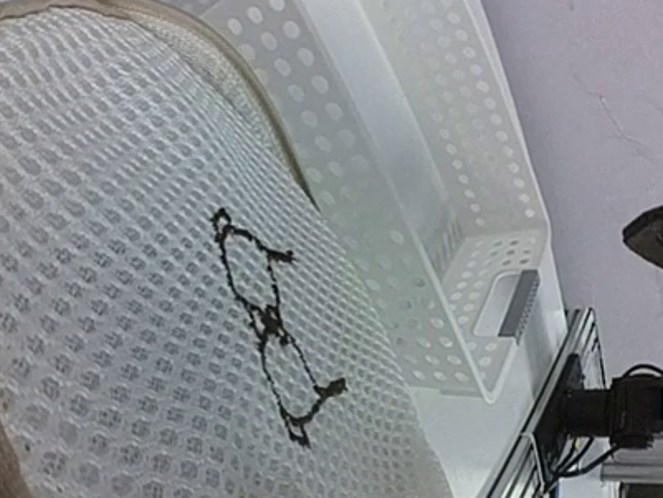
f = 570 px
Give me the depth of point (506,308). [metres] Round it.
0.40 m.

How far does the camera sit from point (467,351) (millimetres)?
317 mm.

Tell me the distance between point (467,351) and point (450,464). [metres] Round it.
0.19 m.

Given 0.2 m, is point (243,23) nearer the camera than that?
Nope.

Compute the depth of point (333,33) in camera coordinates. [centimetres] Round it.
40 cm.

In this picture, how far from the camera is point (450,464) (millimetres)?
459 mm.

